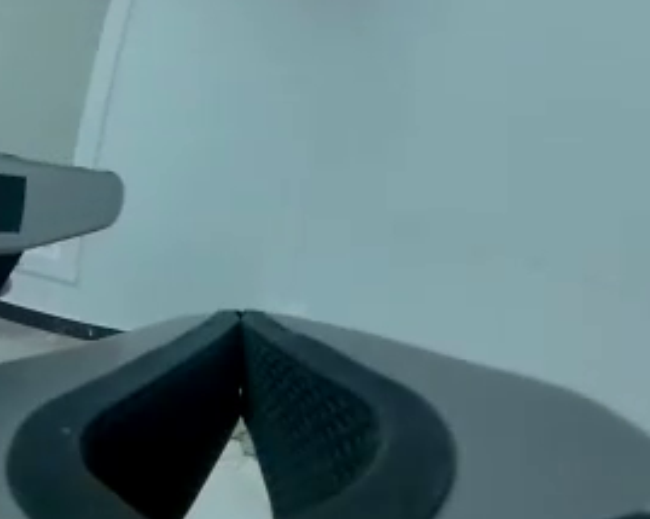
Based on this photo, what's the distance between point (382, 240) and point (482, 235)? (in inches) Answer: 15.1 in
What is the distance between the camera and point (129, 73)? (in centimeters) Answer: 128.6 cm
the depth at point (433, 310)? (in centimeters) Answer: 92.0 cm
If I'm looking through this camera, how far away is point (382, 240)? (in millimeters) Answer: 1145 mm
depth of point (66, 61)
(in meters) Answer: 1.213 m
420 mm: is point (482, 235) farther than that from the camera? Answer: yes
